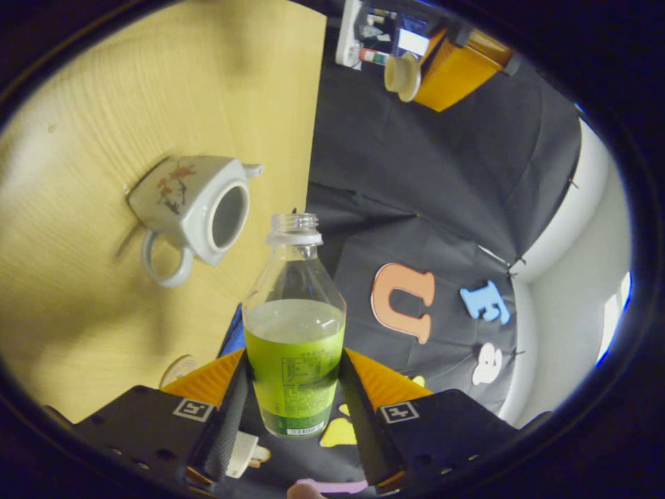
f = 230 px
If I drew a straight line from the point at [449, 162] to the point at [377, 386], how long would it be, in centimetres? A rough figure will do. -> 106
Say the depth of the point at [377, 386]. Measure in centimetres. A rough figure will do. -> 9
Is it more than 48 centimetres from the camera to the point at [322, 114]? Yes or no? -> yes
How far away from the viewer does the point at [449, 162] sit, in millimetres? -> 851
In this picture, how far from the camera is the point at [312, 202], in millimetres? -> 1011
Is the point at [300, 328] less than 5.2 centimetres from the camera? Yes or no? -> no
